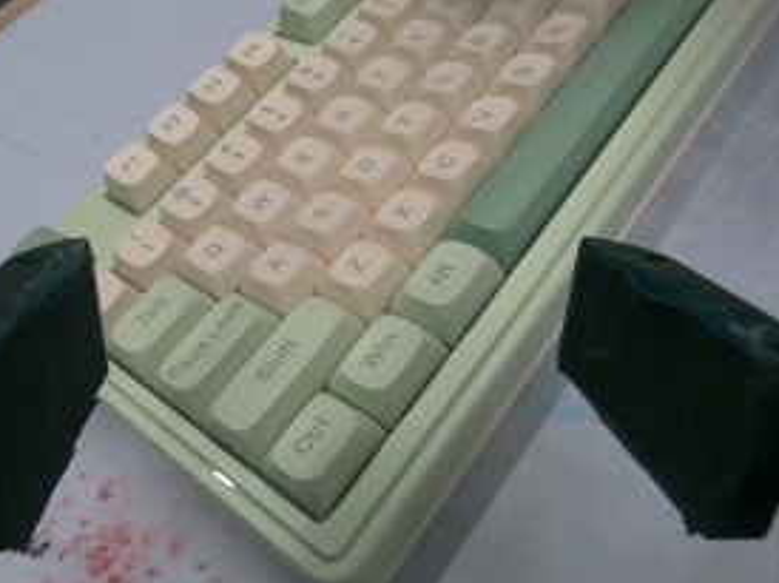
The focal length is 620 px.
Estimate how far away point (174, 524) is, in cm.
15.6
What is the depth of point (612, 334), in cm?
9.1
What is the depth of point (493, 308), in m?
0.14
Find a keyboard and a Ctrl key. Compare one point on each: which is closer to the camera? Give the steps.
Keyboard: at (339, 211), depth ≈ 15.8 cm
Ctrl key: at (317, 462), depth ≈ 12.3 cm
Comparison: 12.3 < 15.8
Answer: Ctrl key
